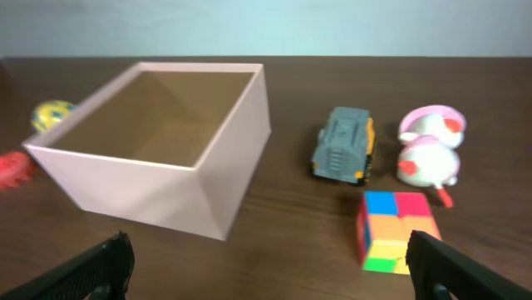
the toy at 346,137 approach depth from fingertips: 7 in.
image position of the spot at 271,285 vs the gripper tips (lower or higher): Lower.
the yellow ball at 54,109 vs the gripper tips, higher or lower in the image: Higher.
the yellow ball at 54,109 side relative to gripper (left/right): Left.
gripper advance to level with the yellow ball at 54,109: 12 in.
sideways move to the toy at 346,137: 3 in to the right.
